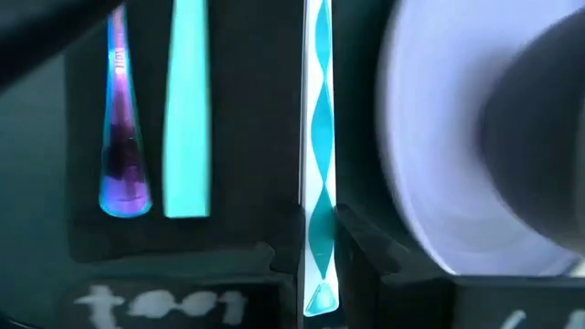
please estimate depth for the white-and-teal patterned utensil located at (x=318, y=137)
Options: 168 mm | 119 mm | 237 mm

119 mm

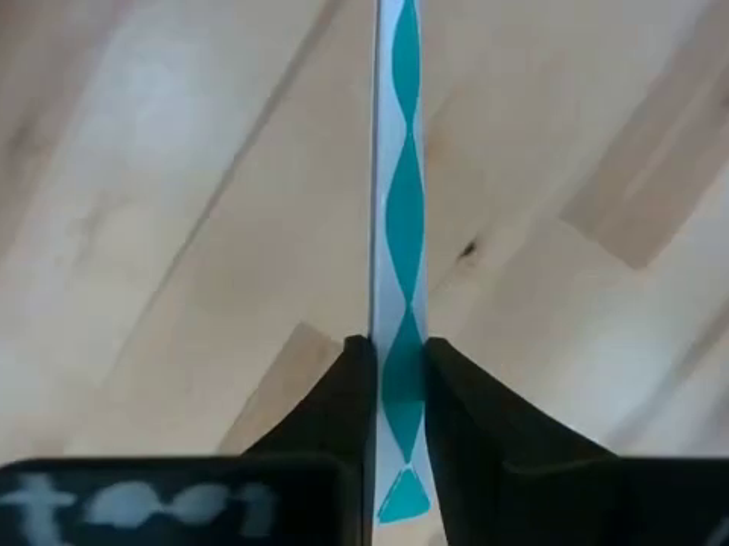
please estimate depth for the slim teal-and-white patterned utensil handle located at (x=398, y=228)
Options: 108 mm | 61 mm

108 mm

